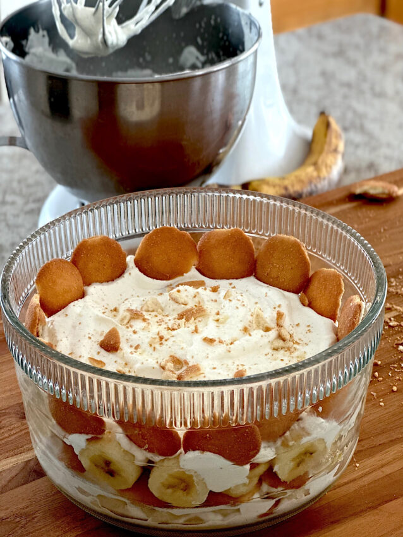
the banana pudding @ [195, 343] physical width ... 19.1 cm
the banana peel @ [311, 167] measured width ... 3.5 cm
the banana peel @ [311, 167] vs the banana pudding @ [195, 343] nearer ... the banana pudding
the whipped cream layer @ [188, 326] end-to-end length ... 16.2 cm
